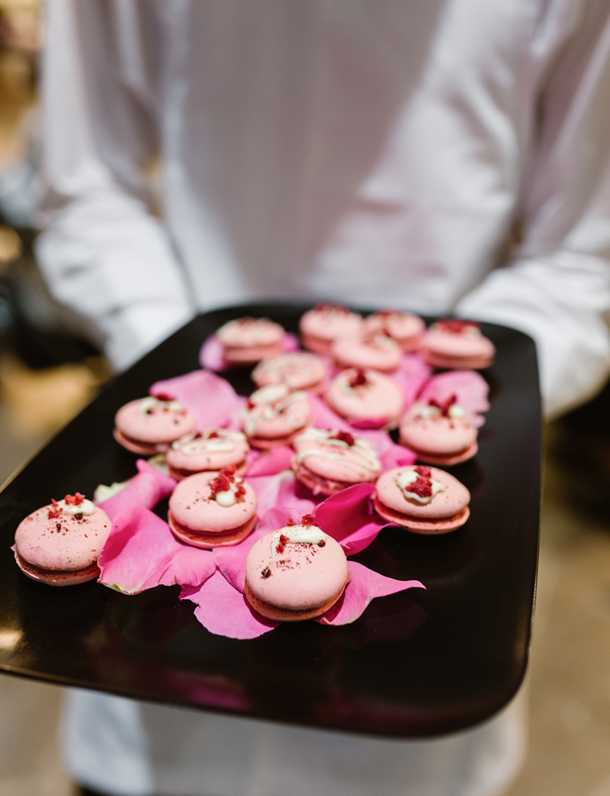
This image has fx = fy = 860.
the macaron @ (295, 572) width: 4.5 cm
